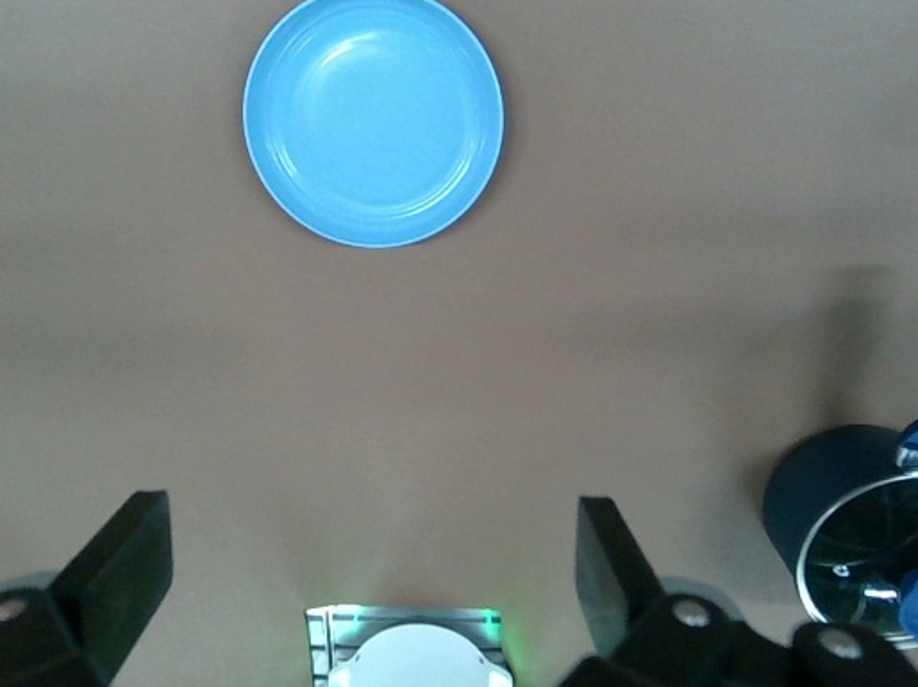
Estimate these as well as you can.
The blue plate at x=372, y=102, relative to the gripper: left side or right side? -> left
the depth at the blue plate at x=372, y=102 in centimetres? -> 54 centimetres
Where does the blue plate at x=372, y=102 lie vertically with respect to the gripper's line of approach, according to the wrist camera in centimetres? -> up 14 centimetres
